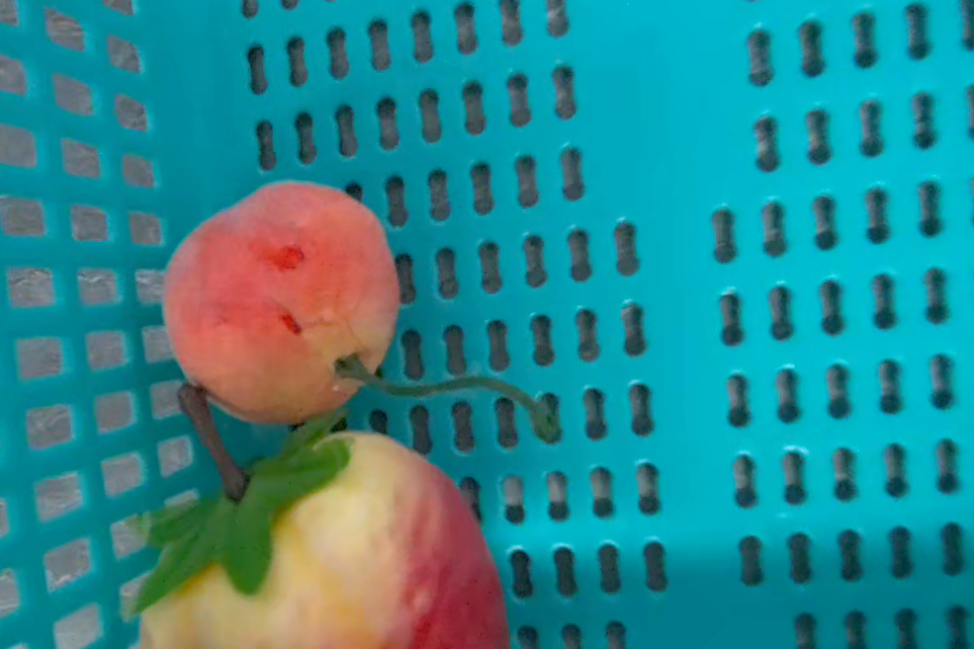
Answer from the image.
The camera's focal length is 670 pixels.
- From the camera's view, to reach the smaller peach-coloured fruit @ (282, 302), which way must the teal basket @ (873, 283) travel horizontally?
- Left
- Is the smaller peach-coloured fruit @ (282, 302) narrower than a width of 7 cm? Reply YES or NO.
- YES
